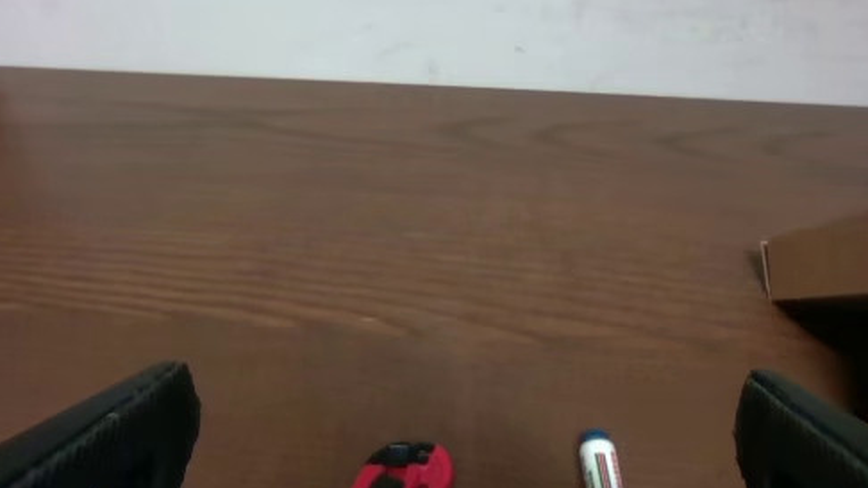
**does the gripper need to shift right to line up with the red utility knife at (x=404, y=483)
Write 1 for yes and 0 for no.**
0

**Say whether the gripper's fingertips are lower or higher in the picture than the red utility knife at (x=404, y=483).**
higher

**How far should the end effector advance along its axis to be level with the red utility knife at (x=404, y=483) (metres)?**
0.091 metres

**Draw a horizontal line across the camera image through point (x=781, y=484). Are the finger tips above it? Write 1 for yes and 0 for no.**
1

